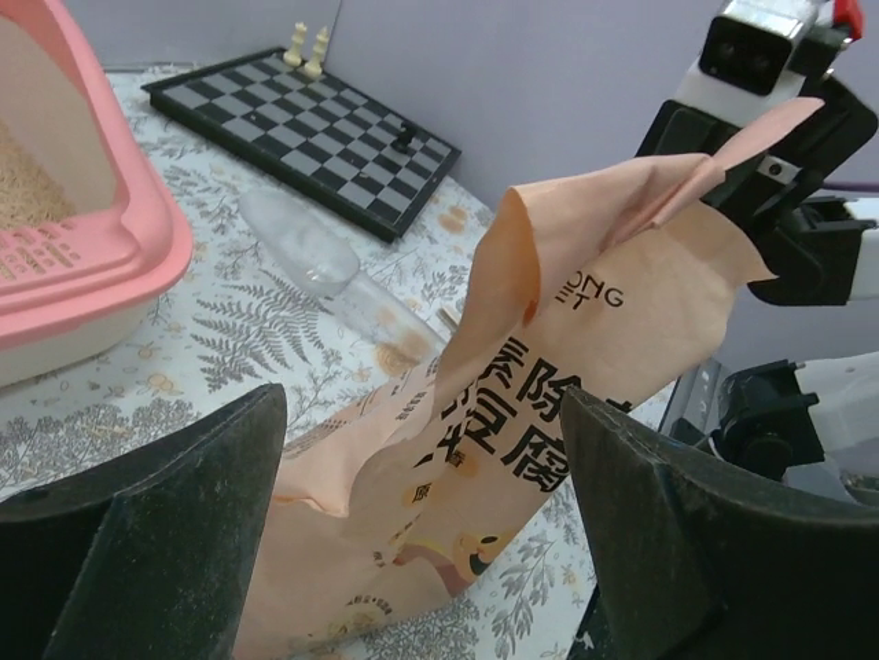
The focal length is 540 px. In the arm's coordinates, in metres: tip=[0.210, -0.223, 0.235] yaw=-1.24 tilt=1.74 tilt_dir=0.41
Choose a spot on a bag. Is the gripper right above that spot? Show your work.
Bag: at (414, 487)
Where the gripper would land: (301, 577)
Offset right in the picture: about 0.023 m
Offset up in the picture: about 0.014 m
Picture right, in the arm's axes = (cos(yaw), sin(yaw)) = (cos(-1.24), sin(-1.24)) = (0.325, -0.946)
Picture up, in the arm's axes = (-sin(yaw), cos(yaw)) = (0.946, 0.325)
Move = offset right * picture right + offset up * picture up = 0.023 * (0.325, -0.946) + 0.014 * (0.946, 0.325) = (0.021, -0.017) m
Goal = tip + move = (0.210, -0.223) + (0.021, -0.017) = (0.231, -0.240) m
Length of the move = sqrt(0.021^2 + (-0.017)^2) = 0.027 m
Lined up (within 0.02 m)? 0.027 >= 0.02, so no
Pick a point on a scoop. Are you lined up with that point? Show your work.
Scoop: at (319, 261)
Where the gripper would land: (301, 577)
Offset right in the picture: about -0.023 m, after correcting for the viewing angle (in raw pixels, the point is right of the landing spot)
Offset up in the picture: about 0.317 m
Picture right, in the arm's axes = (cos(yaw), sin(yaw)) = (cos(-1.24), sin(-1.24)) = (0.325, -0.946)
Picture up, in the arm's axes = (-sin(yaw), cos(yaw)) = (0.946, 0.325)
Move = offset right * picture right + offset up * picture up = -0.023 * (0.325, -0.946) + 0.317 * (0.946, 0.325) = (0.292, 0.125) m
Goal = tip + move = (0.210, -0.223) + (0.292, 0.125) = (0.502, -0.098) m
Length of the move = sqrt(0.292^2 + 0.125^2) = 0.318 m
Lined up (within 0.02 m)? 0.318 >= 0.02, so no
